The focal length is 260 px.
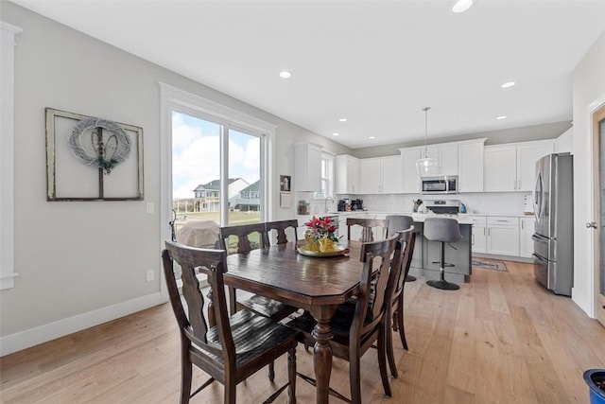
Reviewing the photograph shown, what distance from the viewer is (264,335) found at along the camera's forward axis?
1.38 meters

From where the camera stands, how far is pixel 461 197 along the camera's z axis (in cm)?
589

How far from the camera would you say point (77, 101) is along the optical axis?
7.68ft

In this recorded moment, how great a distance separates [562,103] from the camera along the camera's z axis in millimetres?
4035

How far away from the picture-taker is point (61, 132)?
2256 mm

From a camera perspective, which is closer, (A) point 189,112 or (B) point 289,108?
(A) point 189,112

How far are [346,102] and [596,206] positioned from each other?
307 centimetres

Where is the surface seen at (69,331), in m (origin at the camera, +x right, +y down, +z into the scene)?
(-2.03, 1.13, 2.28)

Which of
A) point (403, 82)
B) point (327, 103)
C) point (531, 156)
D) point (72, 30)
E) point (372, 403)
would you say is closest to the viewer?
point (372, 403)

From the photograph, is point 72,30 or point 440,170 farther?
point 440,170

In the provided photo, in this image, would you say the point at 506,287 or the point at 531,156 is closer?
the point at 506,287

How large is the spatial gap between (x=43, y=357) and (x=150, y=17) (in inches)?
110

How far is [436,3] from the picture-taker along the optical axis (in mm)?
1981

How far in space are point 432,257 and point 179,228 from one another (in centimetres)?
365

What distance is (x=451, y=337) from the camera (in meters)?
2.26

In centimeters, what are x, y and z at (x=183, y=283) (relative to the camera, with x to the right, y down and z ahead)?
(-57, 39, 125)

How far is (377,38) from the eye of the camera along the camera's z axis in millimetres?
2412

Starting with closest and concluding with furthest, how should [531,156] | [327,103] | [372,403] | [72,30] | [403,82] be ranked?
[372,403] → [72,30] → [403,82] → [327,103] → [531,156]

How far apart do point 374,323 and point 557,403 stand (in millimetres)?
1168

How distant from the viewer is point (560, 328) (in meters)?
2.40

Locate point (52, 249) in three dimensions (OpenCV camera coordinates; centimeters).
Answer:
(-211, 40, 220)

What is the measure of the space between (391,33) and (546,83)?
255cm

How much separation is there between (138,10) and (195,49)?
0.57 m
